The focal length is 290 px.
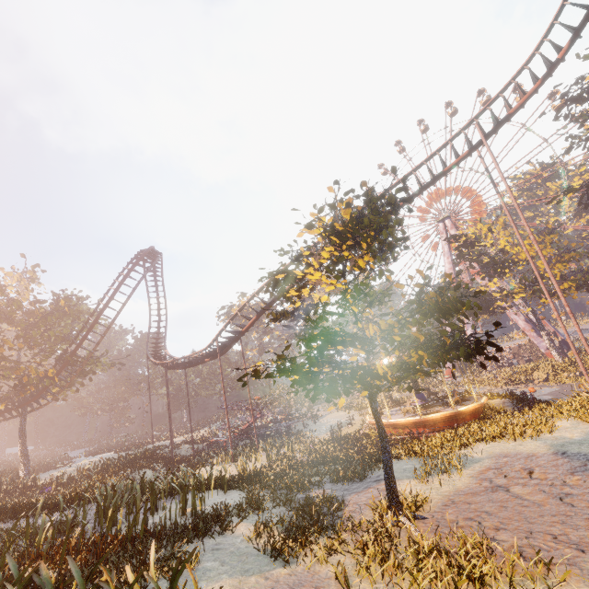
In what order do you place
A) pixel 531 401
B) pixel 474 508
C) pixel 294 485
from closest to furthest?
pixel 474 508, pixel 294 485, pixel 531 401

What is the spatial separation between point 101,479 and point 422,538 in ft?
70.1

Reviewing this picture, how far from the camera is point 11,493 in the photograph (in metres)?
20.2

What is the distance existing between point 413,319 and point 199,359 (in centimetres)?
2625

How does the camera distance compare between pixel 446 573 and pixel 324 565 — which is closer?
pixel 446 573

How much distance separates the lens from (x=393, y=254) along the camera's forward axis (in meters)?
7.55

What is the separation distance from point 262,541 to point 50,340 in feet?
115

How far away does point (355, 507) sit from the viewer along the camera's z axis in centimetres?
773

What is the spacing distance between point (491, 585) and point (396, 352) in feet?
11.3

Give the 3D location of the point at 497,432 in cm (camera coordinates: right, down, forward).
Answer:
(766, 519, 1111)

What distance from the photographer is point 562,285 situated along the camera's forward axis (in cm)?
2927

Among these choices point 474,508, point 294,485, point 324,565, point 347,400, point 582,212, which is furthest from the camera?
point 582,212

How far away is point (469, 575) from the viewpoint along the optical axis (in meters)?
4.13

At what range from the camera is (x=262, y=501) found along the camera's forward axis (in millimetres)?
8711

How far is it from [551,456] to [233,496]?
32.6 ft

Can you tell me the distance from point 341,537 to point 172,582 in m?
3.58

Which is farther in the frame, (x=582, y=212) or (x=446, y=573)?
(x=582, y=212)

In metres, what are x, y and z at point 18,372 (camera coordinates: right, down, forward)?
(-23.75, 6.70, 25.38)

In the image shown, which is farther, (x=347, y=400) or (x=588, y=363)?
(x=347, y=400)

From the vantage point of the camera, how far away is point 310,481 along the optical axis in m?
9.70

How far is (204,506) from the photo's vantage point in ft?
29.3

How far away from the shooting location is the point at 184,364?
30078 mm

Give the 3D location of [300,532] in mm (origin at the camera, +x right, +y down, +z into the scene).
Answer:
(122, 4859, 6016)
